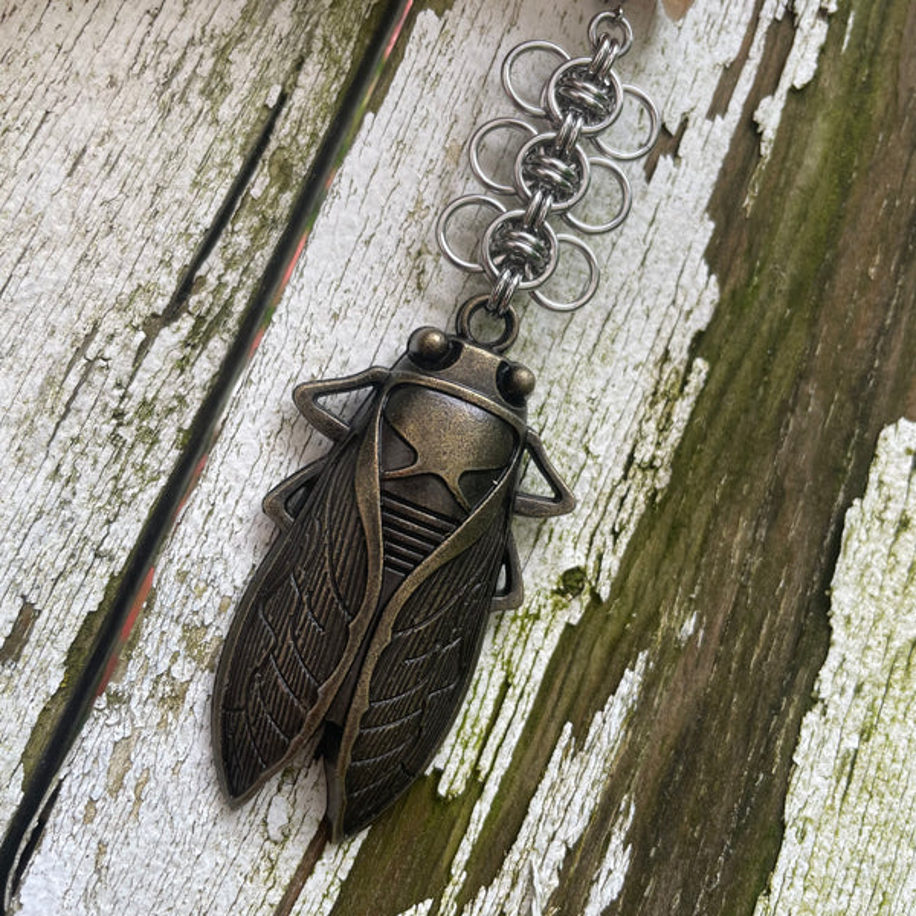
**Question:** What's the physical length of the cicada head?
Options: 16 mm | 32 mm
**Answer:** 16 mm

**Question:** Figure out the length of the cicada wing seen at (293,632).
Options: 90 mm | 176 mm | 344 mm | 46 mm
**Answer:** 46 mm

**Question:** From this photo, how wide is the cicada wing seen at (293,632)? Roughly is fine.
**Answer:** 15 mm.

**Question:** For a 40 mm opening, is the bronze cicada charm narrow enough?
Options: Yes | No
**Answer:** Yes

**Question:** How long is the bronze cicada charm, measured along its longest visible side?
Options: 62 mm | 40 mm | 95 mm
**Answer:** 62 mm

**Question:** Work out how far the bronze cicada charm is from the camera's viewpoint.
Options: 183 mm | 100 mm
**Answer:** 183 mm

